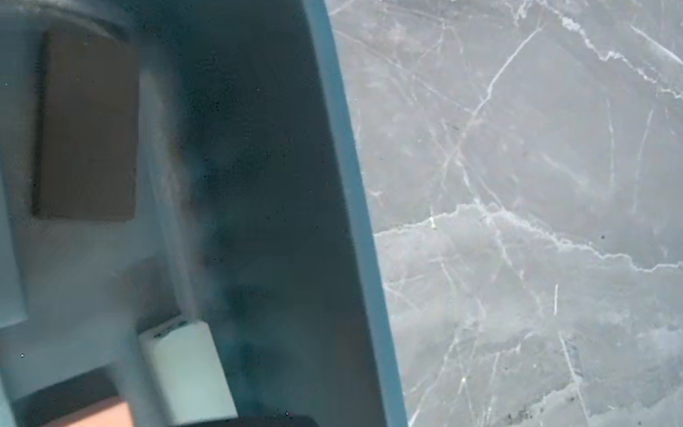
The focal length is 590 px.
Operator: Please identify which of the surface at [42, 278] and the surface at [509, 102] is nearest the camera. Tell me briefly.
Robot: Closer: the surface at [42, 278]
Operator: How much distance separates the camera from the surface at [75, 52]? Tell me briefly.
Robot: 14.1 centimeters.
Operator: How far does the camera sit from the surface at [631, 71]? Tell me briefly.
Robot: It's 29.6 centimeters away.
